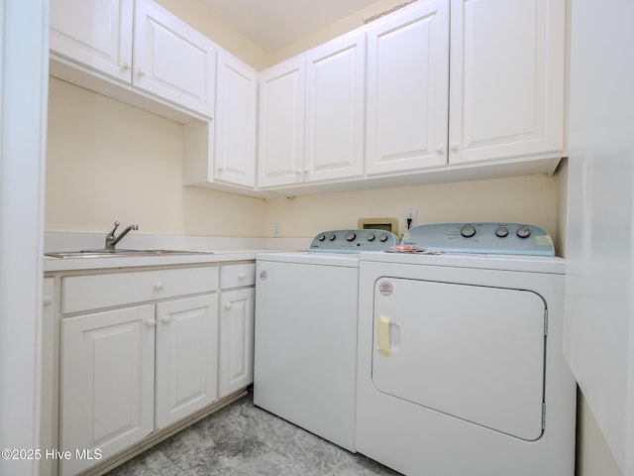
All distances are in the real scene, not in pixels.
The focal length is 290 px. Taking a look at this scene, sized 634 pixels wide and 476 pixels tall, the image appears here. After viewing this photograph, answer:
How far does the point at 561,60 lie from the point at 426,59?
21.8 inches

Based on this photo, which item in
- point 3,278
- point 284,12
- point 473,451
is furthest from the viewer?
point 284,12

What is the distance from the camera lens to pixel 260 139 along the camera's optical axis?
210 centimetres

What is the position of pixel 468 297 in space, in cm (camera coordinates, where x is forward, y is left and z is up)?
(106, -56, -22)

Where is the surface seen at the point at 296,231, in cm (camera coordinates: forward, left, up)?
(236, 17, 5)

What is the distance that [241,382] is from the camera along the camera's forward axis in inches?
66.1

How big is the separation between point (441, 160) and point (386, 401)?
1.14 m

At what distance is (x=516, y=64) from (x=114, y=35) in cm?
184

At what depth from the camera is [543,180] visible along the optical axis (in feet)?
4.86

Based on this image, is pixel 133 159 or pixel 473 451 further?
pixel 133 159

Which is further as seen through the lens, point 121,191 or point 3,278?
point 121,191

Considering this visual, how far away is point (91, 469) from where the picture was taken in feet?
3.81

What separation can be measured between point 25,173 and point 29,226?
10 cm

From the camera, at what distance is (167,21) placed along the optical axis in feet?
5.15

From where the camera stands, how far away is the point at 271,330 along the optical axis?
5.33 ft

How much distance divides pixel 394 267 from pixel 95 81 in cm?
166

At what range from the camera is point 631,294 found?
362mm

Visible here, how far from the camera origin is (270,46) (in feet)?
8.14

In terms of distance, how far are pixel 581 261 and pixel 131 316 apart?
1497 millimetres

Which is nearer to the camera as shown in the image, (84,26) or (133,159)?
(84,26)

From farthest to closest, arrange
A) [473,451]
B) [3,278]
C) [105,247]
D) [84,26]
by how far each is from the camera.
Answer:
[105,247] → [84,26] → [473,451] → [3,278]

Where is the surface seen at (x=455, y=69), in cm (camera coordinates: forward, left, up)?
(137, -66, 80)

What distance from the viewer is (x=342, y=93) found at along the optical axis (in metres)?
1.73
